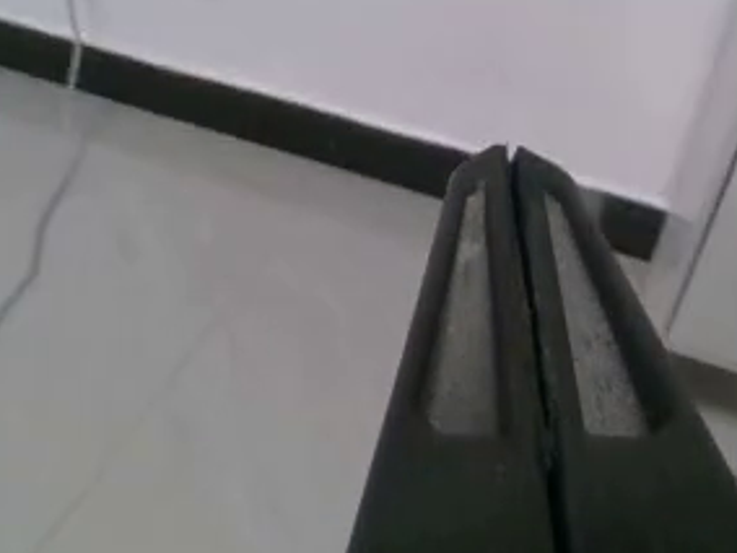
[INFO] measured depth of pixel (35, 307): 80.2 centimetres
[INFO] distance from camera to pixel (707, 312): 58.5 centimetres
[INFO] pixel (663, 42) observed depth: 71.0 centimetres
